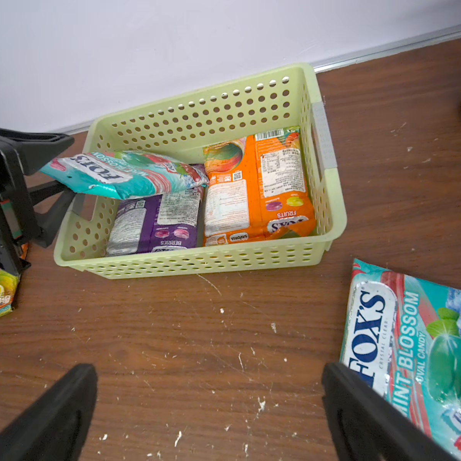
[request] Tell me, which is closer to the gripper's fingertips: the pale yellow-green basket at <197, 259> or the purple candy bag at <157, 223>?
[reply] the pale yellow-green basket
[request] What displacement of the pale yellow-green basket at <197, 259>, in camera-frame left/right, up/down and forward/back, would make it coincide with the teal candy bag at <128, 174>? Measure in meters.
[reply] left by 0.082 m, then up by 0.091 m, then forward by 0.045 m
